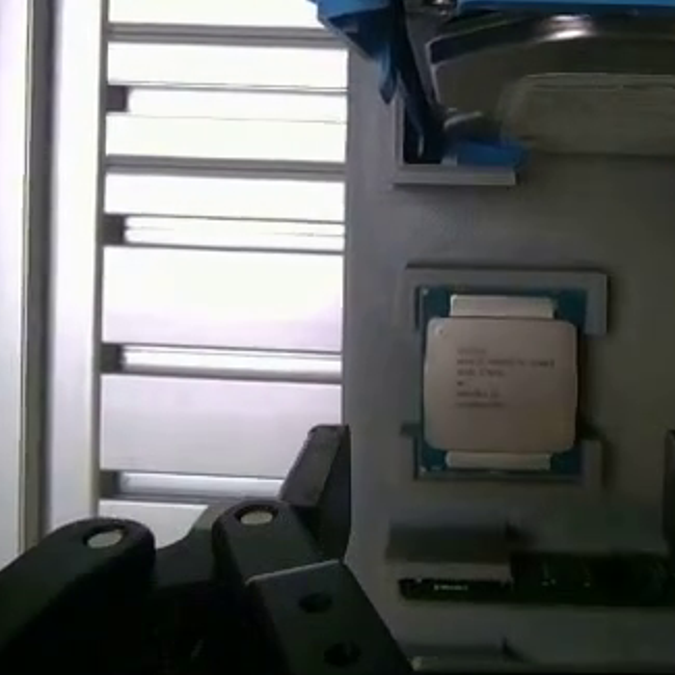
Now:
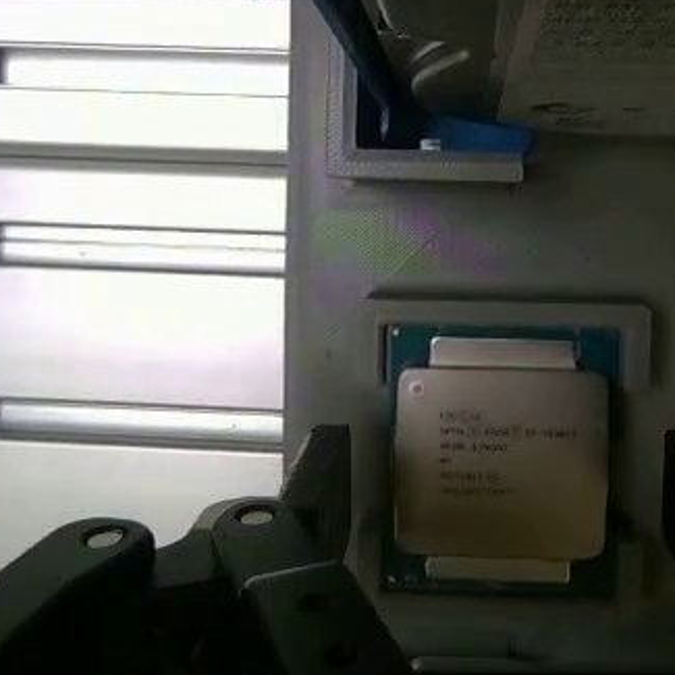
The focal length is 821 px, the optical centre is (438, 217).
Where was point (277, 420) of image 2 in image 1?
[336, 359]
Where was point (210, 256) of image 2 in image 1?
[287, 239]
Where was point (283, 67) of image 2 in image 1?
[342, 101]
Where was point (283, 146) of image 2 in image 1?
[342, 159]
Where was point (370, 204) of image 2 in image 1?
[406, 200]
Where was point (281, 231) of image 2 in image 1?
[341, 221]
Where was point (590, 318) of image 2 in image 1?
[564, 282]
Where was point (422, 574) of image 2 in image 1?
[444, 464]
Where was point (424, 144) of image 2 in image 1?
[445, 159]
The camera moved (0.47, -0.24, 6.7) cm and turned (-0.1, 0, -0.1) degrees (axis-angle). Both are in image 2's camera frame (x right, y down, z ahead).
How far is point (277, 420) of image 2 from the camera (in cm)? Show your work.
Same point in image 1: (336, 359)
Lens distortion: small
Corrected for the turn = (336, 359) rotated by (0.1, 0, 0.1) degrees = (336, 357)
Disparity in y = 357 − 420 = -63 px
Pixels from centre = 357 − 217 = 140 px
Depth = (focal length × move down − pixels from centre × move ahead) / disparity = (821 × (-0.24) − 140 × 6.7) / (-63) = (-197.04 − 938) / (-63) = -1135.04 / (-63) = 18.0 cm
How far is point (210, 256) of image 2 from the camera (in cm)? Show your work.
Same point in image 1: (287, 239)
Lens distortion: small
Corrected for the turn = (287, 239) rotated by (0.1, 0, 0.1) degrees = (287, 237)
Disparity in x = 287 − 210 = 77 px
Pixels from centre = 287 − 438 = -151 px
Depth = (focal length × move right − pixels from centre × move ahead) / disparity = (821 × 0.47 − (-151) × 6.7) / 77 = (385.87 − (-1011.7)) / 77 = 1397.57 / 77 = 18.2 cm
